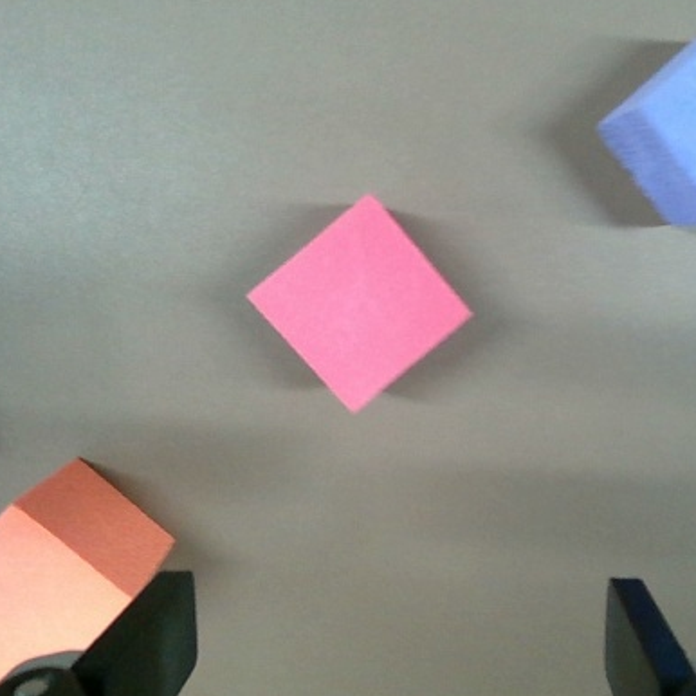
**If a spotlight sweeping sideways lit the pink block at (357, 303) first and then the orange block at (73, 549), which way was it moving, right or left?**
Left.

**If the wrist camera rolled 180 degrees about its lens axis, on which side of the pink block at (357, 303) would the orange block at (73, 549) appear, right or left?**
Right.

